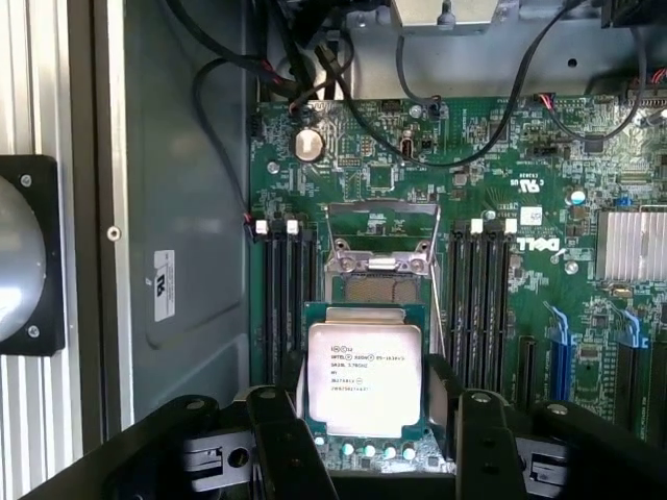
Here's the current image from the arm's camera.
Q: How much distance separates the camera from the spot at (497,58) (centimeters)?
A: ~27.1 centimeters
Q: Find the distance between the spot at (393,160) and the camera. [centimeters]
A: ~27.1 centimeters
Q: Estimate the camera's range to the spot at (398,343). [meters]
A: ~0.140 meters
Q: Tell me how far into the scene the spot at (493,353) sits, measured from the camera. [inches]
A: ~10.6 inches
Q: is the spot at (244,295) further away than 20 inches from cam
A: no
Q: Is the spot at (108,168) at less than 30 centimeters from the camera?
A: yes
